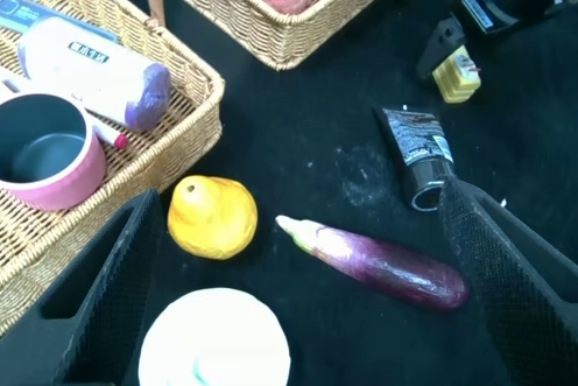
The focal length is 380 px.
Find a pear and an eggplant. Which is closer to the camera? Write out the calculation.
Pear: at (211, 216), depth ≈ 27.4 cm
Eggplant: at (387, 262), depth ≈ 31.2 cm
Depths: 27.4 < 31.2
Answer: pear
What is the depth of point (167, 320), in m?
0.270
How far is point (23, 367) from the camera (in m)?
0.062
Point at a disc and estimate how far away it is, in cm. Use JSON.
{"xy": [213, 357], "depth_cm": 28.0}
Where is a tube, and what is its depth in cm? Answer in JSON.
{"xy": [417, 152], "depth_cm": 35.7}
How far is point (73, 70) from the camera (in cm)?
31.2
